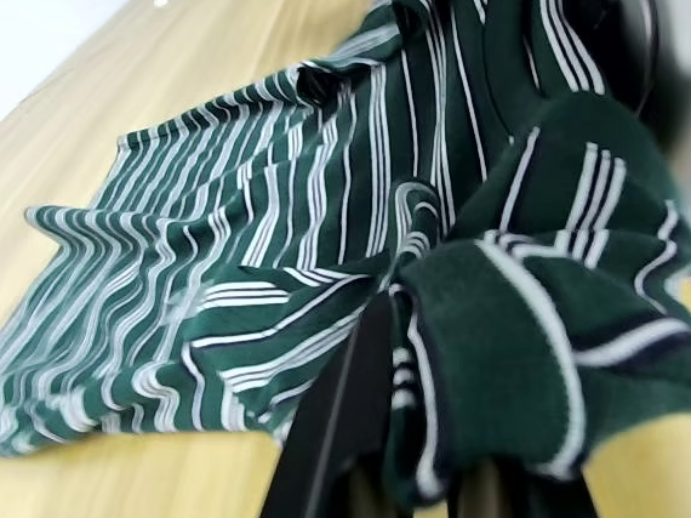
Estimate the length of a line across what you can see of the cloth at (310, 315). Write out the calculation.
Physical span ≈ 24.6 cm
Edges: (93, 431), (649, 136)
Span in pixels = √((649 - 93)² + (431 - 136)²) = 629 px
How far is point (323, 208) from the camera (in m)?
0.195
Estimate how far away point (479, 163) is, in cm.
16.5
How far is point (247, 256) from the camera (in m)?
0.191
